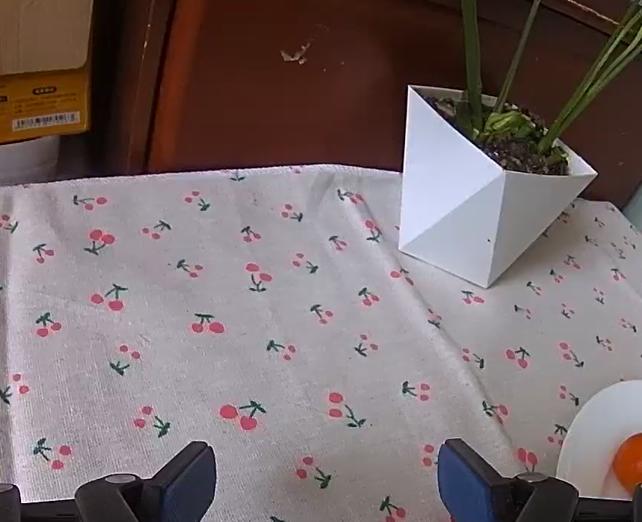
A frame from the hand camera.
Give the depth of point (637, 73) relative to the camera.
(A) 58.5 cm
(B) 36.0 cm
B
What depth does the camera see point (310, 516) at?
(A) 29.1 cm
(B) 18.4 cm
(C) 7.4 cm
(D) 11.6 cm
B
So how far away from us is point (461, 185) in this picture?
(A) 27.2 cm
(B) 50.0 cm
A
Distance between point (461, 185) and point (505, 443) please
(A) 53.0 cm
(B) 12.5 cm
(C) 25.8 cm
B
